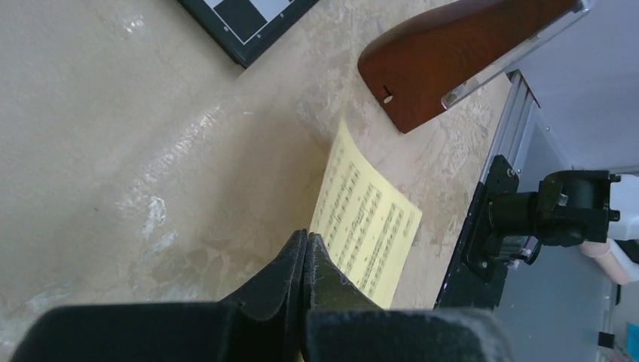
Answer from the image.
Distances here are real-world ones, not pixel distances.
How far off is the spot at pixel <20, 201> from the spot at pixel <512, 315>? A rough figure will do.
I get 60 centimetres.
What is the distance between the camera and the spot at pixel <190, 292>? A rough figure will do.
25 centimetres or so.
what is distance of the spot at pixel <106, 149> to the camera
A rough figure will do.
That's 23 centimetres.
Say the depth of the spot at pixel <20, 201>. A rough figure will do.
It's 20 centimetres away.
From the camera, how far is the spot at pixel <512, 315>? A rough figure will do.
The depth is 50 centimetres.
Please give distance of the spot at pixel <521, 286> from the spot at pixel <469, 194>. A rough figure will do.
It's about 19 centimetres.
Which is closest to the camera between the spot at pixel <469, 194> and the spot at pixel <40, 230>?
The spot at pixel <40, 230> is nearer the lens.
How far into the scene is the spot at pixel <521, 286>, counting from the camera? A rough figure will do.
52 centimetres.
